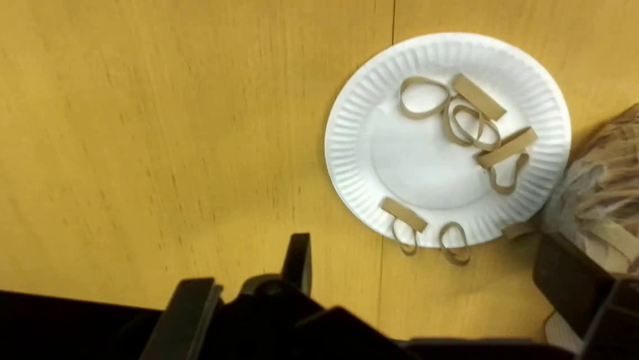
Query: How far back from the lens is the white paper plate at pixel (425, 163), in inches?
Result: about 16.6 in
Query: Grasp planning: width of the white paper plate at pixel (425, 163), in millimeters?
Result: about 229 mm
